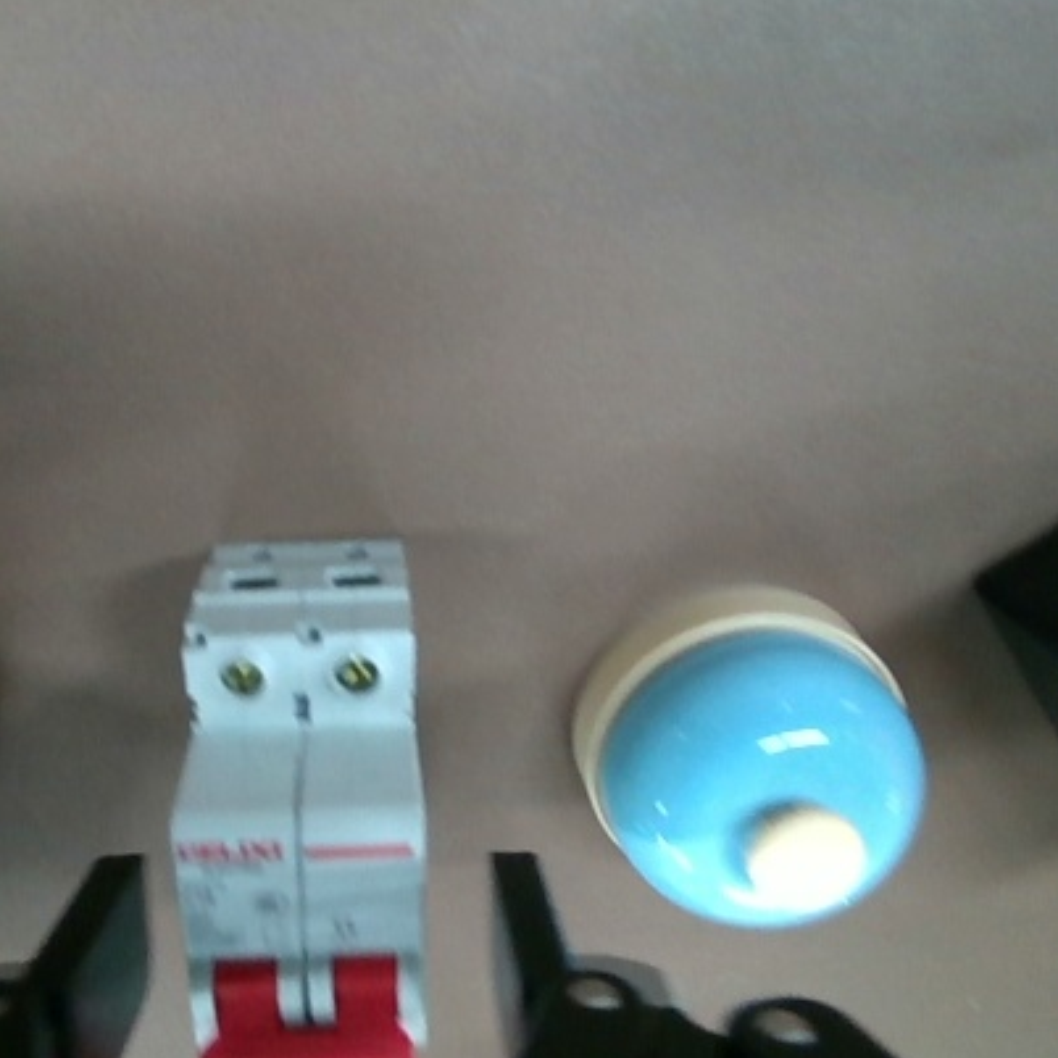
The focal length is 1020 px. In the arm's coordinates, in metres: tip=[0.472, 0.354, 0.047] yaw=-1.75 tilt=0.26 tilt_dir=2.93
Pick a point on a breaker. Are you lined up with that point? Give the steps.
Breaker: at (303, 817)
Where the gripper would land: (315, 901)
Offset right in the image: about 0.000 m
Offset up in the image: about 0.023 m
Image right, in the arm's axes = (cos(yaw), sin(yaw)) = (cos(-1.75), sin(-1.75)) = (-0.178, -0.984)
Image up, in the arm's axes = (-sin(yaw), cos(yaw)) = (0.984, -0.178)
Move = offset right * image right + offset up * image up = 0.000 * (-0.178, -0.984) + 0.023 * (0.984, -0.178) = (0.023, -0.004) m
Goal = tip + move = (0.472, 0.354) + (0.023, -0.004) = (0.495, 0.350) m
Distance to move = sqrt(0.023^2 + (-0.004)^2) = 0.023 m
Lined up (within 0.02 m)? 0.023 >= 0.02, so no
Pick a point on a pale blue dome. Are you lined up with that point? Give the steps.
Pale blue dome: at (751, 751)
Where the gripper would land: (315, 901)
Offset right in the image: about 0.073 m
Offset up in the image: about 0.016 m
Image right, in the arm's axes = (cos(yaw), sin(yaw)) = (cos(-1.75), sin(-1.75)) = (-0.178, -0.984)
Image up, in the arm's axes = (-sin(yaw), cos(yaw)) = (0.984, -0.178)
Move = offset right * image right + offset up * image up = 0.073 * (-0.178, -0.984) + 0.016 * (0.984, -0.178) = (0.003, -0.075) m
Goal = tip + move = (0.472, 0.354) + (0.003, -0.075) = (0.475, 0.279) m
Distance to move = sqrt(0.003^2 + (-0.075)^2) = 0.075 m
Lined up (within 0.02 m)? 0.075 >= 0.02, so no
